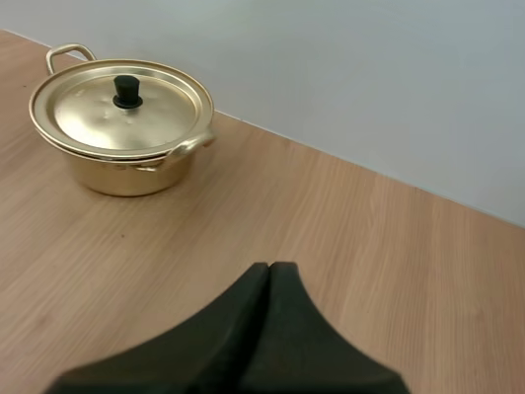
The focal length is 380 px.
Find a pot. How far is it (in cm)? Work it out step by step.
Pixel: (121, 130)
Opposite edges: (29, 104), (204, 146)
Apparent size = sqrt((204 - 29)^2 + (146 - 104)^2) = 180 px
Actual size: about 17.4 cm
Depth = focal length * actual size / apparent size = 380 * 17.4 / 180 = 36.7 cm
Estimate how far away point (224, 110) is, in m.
0.538
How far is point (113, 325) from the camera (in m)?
0.306
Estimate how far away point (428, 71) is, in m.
0.427
